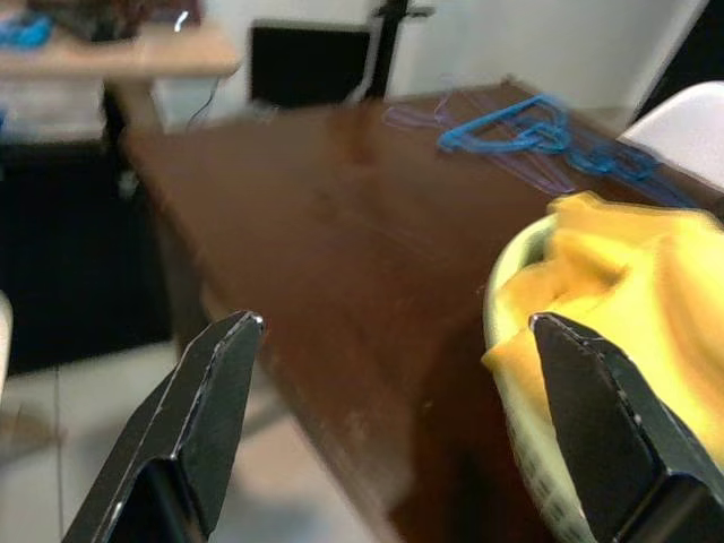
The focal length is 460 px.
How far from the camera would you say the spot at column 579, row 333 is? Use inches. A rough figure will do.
roughly 4 in
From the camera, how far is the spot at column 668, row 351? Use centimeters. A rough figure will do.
roughly 17 cm
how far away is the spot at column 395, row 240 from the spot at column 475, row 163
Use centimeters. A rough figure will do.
roughly 20 cm
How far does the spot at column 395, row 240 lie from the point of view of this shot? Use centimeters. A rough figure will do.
roughly 41 cm
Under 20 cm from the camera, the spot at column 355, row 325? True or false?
false
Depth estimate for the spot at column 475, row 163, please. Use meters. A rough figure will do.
roughly 0.55 m
